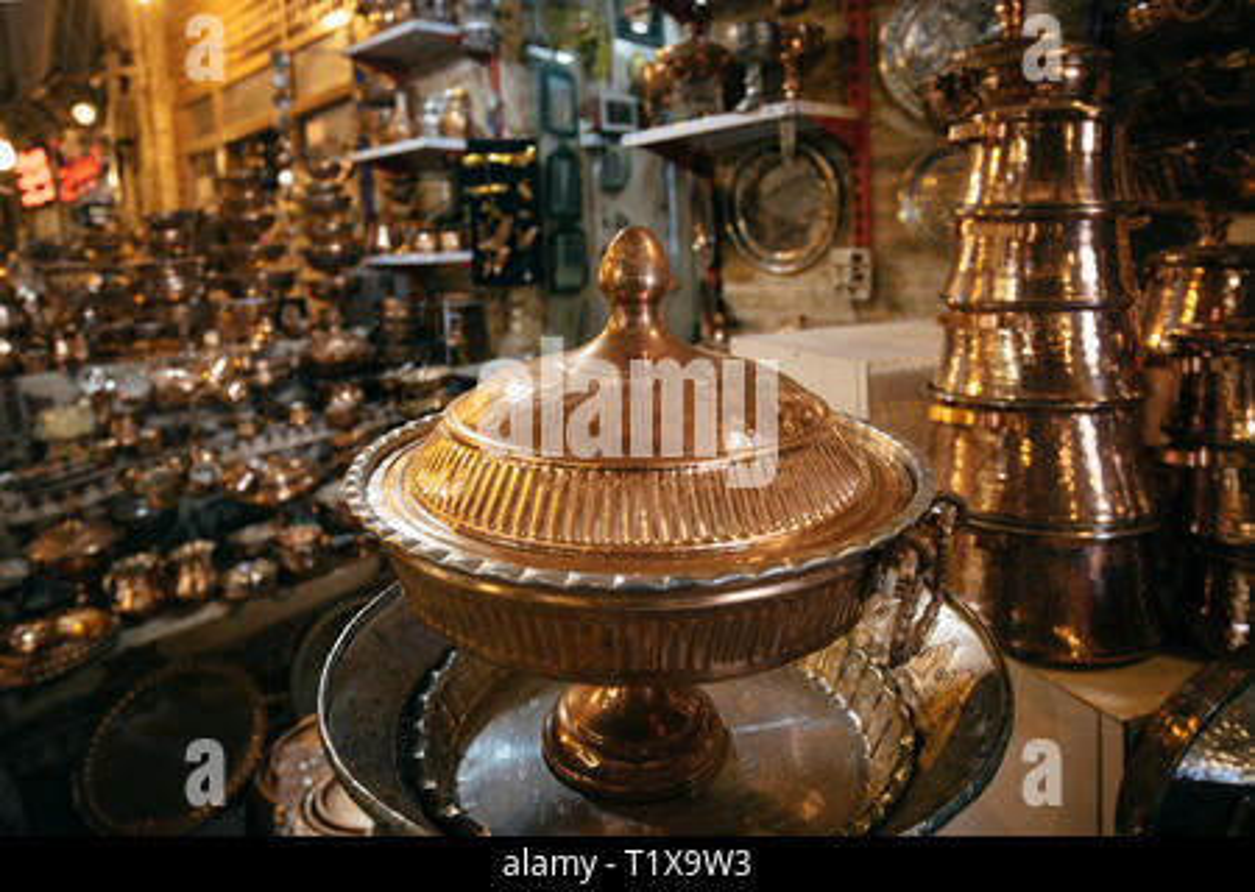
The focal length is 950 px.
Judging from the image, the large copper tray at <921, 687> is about 0.436 m long.
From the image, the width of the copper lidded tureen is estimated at 0.304 m.
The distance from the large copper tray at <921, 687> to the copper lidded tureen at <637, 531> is 0.269 m.
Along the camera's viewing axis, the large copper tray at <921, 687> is 0.634 m out.
